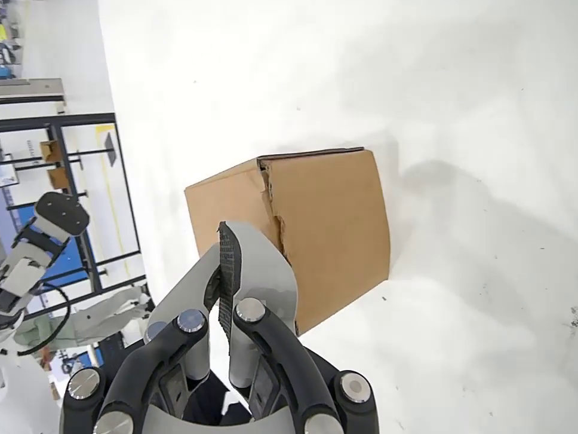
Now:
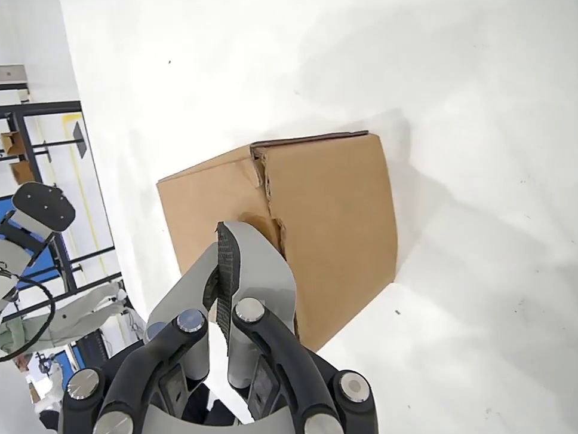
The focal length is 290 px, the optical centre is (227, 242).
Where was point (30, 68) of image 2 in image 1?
[67, 81]
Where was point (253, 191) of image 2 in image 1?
[259, 196]
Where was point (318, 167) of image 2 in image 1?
[316, 173]
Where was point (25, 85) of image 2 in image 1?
[62, 97]
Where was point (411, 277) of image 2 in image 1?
[404, 273]
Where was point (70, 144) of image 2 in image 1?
[101, 153]
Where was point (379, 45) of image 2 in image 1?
[374, 70]
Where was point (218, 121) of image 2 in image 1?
[239, 133]
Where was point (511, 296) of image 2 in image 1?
[490, 288]
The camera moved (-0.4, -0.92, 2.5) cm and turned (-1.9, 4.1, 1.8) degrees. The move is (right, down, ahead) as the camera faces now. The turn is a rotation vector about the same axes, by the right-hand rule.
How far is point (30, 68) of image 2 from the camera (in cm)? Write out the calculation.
In image 1: (67, 81)
Lens distortion: too large to triangulate
Depth by eye ≈ 304.1 cm
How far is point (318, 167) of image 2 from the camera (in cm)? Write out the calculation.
In image 1: (316, 173)
Lens distortion: small
Without the rotation = (316, 173) rotated by (1.9, -4.1, -1.8) degrees = (292, 162)
Parallax in x = 292 − 318 = -26 px
Pixels from centre = 292 − 227 = 65 px
Depth = (focal length × move right − pixels from centre × move ahead) / parallax = (290 × (-0.4) − 65 × 2.5) / (-26) = (-116 − 162.5) / (-26) = -278.5 / (-26) = 10.7 cm
